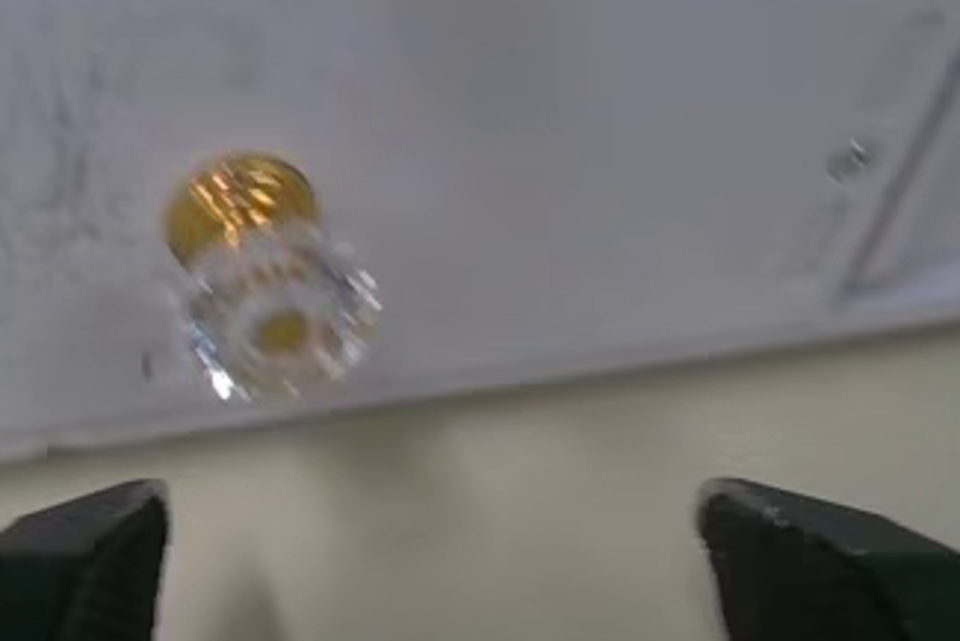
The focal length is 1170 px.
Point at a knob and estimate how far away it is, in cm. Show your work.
Location: (276, 299)
Edge pixels: (207, 167), (318, 389)
Size in pixels = √((318 - 207)² + (389 - 167)²) = 248 px
Physical size ≈ 2.3 cm
Distance = focal length × physical size / size in pixels = 1170 × 2.3 / 248 = 10.9 cm
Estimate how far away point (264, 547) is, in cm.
12.9
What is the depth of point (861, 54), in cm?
11.5
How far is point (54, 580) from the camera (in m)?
0.07
